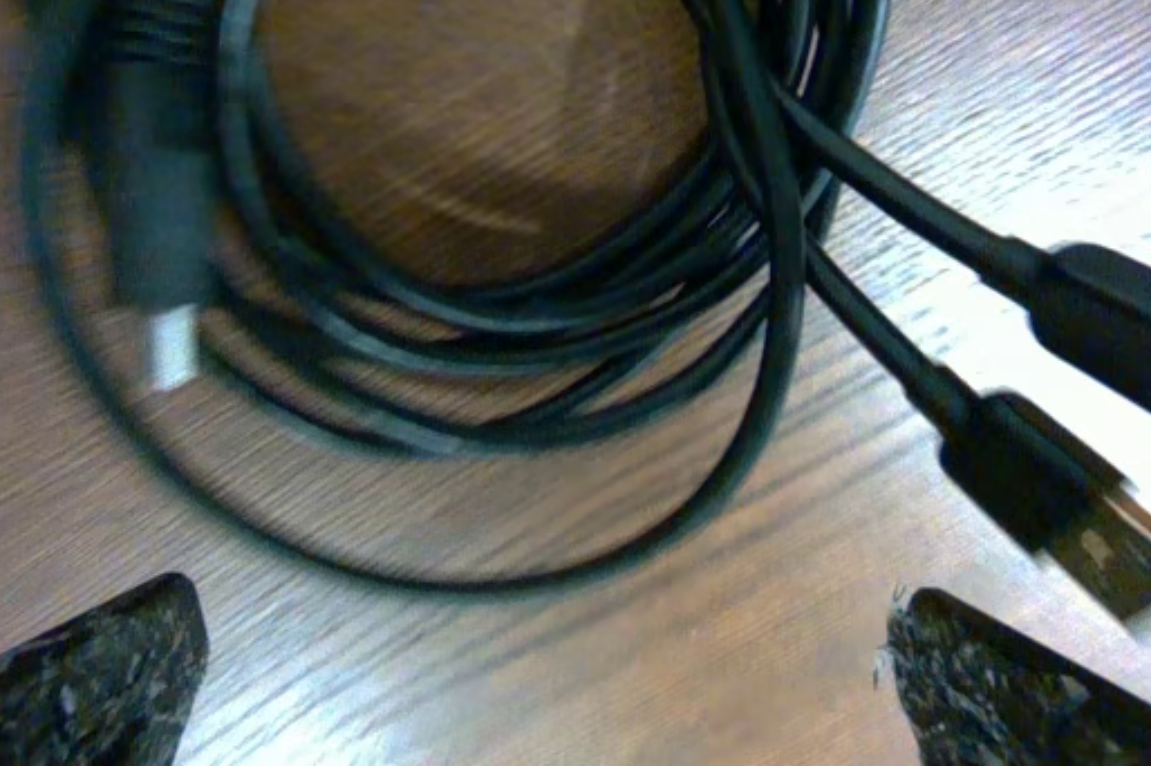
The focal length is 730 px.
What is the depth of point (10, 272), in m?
0.132
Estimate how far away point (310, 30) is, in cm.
12.6
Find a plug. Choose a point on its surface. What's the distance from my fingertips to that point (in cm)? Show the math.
Where the fingertips would meet: pixel (559, 621), depth ~ 9.5 cm
Plug: pixel (1049, 489), depth ~ 9.1 cm
Ahead = object depth - fingertip depth = 9.1 - 9.5 = -0.4 cm
Right of the fingertips ~ 6.2 cm
Down from the fingertips ~ -1.8 cm
Total distance = sqrt(ahead**2 + right**2 + down**2) = sqrt((-0.4)**2 + 6.2**2 + (-1.8)**2) = 6.5 cm
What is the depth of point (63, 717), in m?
0.067
